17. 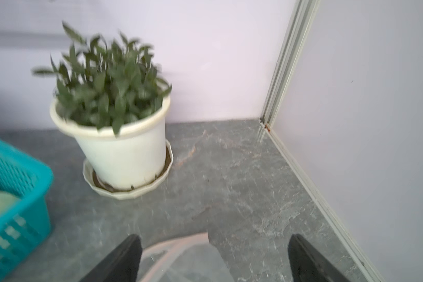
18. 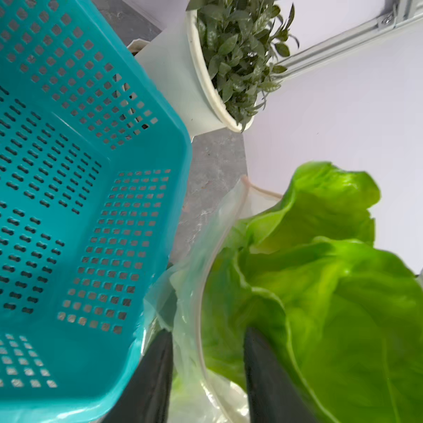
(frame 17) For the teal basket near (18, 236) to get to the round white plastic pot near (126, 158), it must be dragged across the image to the right.
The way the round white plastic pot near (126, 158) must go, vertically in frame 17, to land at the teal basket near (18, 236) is down.
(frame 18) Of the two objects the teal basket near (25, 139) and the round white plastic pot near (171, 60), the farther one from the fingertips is the round white plastic pot.
